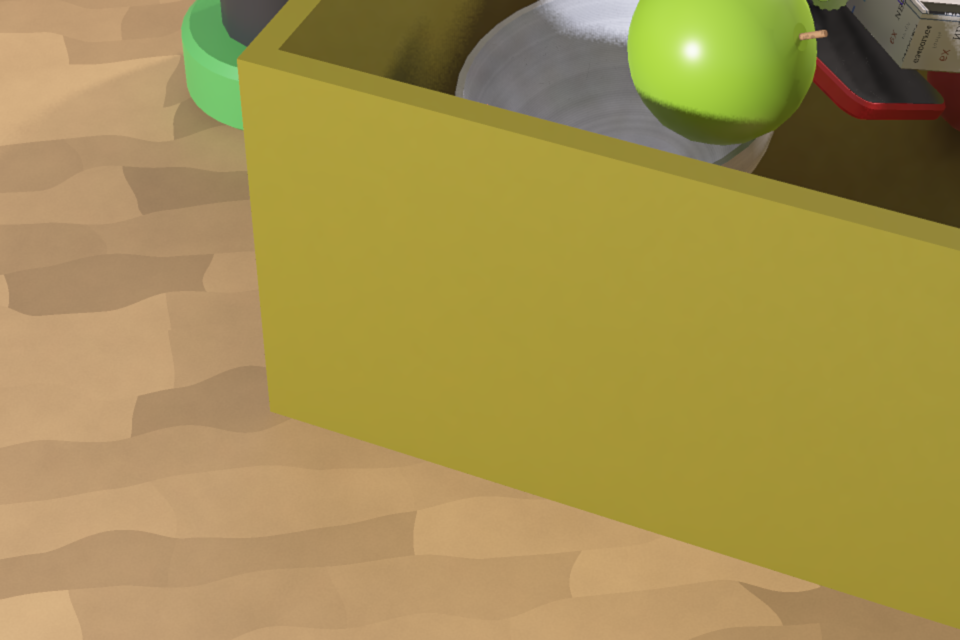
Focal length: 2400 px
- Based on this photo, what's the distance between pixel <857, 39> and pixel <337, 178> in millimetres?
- approximately 242 mm
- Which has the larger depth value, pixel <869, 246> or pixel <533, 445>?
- pixel <533, 445>
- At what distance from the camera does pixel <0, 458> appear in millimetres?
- approximately 928 mm
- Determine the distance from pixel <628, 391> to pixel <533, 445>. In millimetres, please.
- approximately 55 mm
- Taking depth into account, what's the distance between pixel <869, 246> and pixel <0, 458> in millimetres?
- approximately 358 mm
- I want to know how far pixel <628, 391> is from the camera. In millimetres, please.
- approximately 854 mm
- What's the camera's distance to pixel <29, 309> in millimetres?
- approximately 992 mm
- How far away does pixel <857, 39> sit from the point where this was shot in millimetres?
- approximately 966 mm
